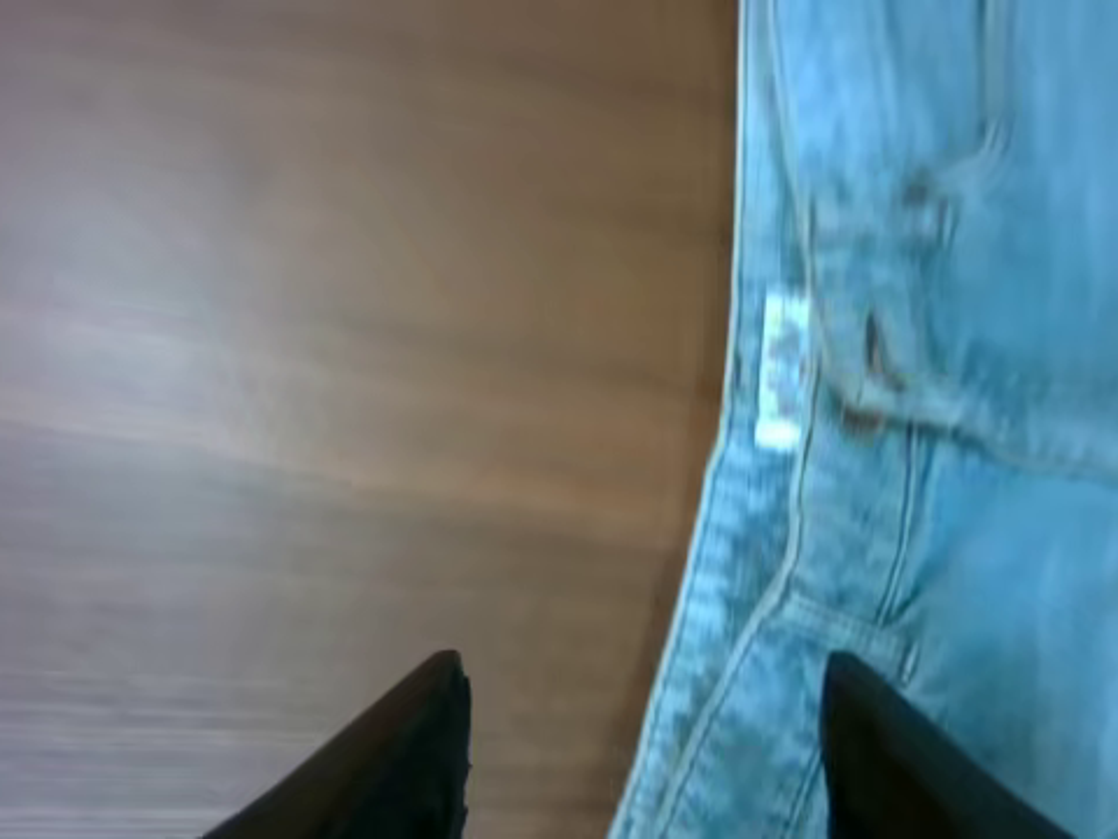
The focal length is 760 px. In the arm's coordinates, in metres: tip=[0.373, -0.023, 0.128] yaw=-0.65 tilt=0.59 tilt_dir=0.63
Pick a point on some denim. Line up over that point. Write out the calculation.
Denim: at (1065, 185)
Where the gripper would land: (559, 578)
Gap right in the picture ≈ 0.184 m
Gap up in the picture ≈ 0.143 m
Picture right, in the arm's axes = (cos(yaw), sin(yaw)) = (cos(-0.65), sin(-0.65)) = (0.796, -0.605)
Picture up, in the arm's axes = (-sin(yaw), cos(yaw)) = (0.605, 0.796)
Move = gap right · picture right + gap up · picture up = 0.184 · (0.796, -0.605) + 0.143 · (0.605, 0.796) = (0.233, 0.003) m
New position = tip + move = (0.373, -0.023) + (0.233, 0.003) = (0.606, -0.020) m
Distance to move = √(0.233² + 0.003²) = 0.233 m
Lined up to begin with (within 0.02 m)? 0.233 ≥ 0.02, so no
